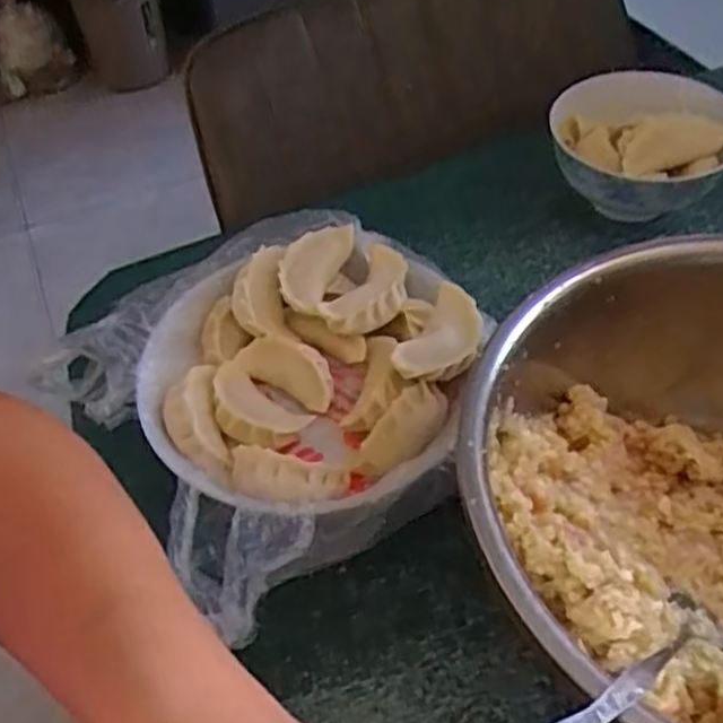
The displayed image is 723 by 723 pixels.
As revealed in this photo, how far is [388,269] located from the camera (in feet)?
1.601

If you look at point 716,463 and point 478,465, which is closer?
point 478,465

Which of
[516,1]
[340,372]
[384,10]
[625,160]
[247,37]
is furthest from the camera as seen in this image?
[516,1]

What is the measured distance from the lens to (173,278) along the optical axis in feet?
1.675

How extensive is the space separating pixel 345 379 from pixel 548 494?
0.536 ft

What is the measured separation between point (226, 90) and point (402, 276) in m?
0.295

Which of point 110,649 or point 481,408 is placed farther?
point 481,408

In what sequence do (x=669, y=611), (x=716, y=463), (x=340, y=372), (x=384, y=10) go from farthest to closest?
(x=384, y=10) > (x=340, y=372) > (x=716, y=463) > (x=669, y=611)

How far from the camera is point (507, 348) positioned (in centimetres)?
36.7

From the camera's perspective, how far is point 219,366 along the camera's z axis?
47.7cm

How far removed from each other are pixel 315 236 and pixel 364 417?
5.02 inches

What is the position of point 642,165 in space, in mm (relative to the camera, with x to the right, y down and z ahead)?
(183, -128, 534)

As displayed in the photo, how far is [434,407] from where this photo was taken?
1.429ft

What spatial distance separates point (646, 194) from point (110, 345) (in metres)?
0.352

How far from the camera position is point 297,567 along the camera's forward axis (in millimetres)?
382

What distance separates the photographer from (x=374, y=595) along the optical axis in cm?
40.6

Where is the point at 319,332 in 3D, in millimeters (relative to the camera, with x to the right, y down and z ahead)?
(-25, -17, 481)

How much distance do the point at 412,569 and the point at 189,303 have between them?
21.3cm

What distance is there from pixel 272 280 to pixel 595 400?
198 mm

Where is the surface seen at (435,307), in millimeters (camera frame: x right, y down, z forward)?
(43, -32, 475)

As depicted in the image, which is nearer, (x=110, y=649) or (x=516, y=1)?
(x=110, y=649)

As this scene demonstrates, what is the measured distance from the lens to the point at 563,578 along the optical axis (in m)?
0.323

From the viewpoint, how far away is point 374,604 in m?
0.403
